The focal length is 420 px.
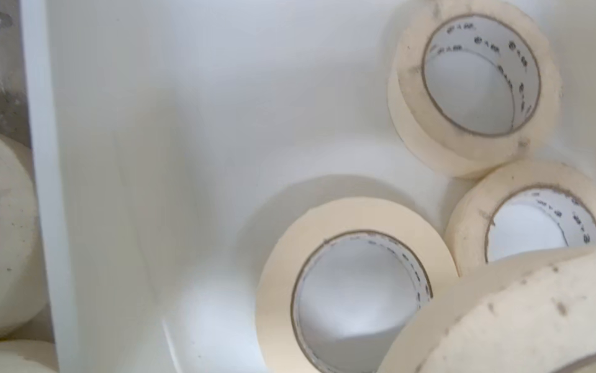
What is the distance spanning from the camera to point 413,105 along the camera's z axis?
254mm

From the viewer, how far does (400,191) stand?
10.96 inches

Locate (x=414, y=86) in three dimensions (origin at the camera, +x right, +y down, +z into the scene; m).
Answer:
(0.073, -0.058, 0.257)

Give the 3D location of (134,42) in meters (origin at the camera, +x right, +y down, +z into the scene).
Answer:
(-0.088, -0.076, 0.286)

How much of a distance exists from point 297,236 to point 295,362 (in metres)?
0.063

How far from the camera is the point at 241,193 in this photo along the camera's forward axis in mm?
284

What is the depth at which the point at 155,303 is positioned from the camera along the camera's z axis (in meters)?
0.241

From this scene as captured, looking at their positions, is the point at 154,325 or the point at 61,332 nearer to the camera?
the point at 61,332

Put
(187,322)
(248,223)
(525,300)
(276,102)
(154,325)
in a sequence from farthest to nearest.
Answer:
(276,102)
(248,223)
(187,322)
(154,325)
(525,300)

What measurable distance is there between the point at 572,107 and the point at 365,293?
0.204 m

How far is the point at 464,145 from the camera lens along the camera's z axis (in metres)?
0.247

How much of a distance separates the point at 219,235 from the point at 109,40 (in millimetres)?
110

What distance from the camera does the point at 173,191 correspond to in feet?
0.917

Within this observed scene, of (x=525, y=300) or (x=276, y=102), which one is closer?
(x=525, y=300)

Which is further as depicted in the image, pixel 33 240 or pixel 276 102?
pixel 276 102

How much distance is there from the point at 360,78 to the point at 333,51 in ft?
0.082

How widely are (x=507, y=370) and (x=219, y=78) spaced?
270mm

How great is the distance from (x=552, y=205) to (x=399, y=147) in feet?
0.369

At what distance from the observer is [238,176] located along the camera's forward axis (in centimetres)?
28.7

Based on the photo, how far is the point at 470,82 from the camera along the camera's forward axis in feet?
0.973

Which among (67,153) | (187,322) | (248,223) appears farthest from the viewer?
(248,223)

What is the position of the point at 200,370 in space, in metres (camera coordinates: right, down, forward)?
(-0.053, 0.099, 0.253)

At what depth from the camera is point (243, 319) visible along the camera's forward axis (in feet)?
0.865
